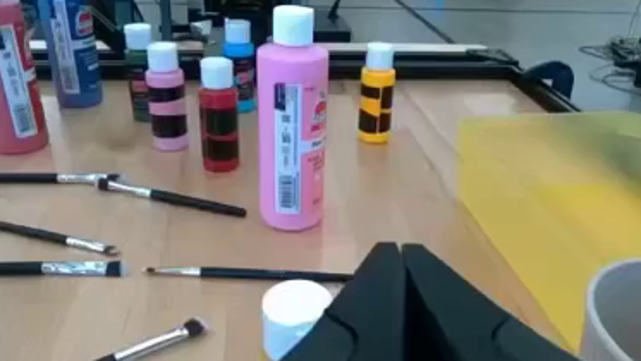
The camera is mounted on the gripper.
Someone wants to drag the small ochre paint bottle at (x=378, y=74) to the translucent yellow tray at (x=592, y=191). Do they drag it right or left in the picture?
right
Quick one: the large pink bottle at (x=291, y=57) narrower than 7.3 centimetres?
yes
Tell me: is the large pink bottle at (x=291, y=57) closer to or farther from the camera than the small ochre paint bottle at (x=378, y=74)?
closer
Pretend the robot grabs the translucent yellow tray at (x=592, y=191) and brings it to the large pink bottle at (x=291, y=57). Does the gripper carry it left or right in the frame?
left
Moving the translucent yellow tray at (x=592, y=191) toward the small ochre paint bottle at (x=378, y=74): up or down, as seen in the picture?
up
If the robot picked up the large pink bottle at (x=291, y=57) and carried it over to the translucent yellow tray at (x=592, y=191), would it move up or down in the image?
down
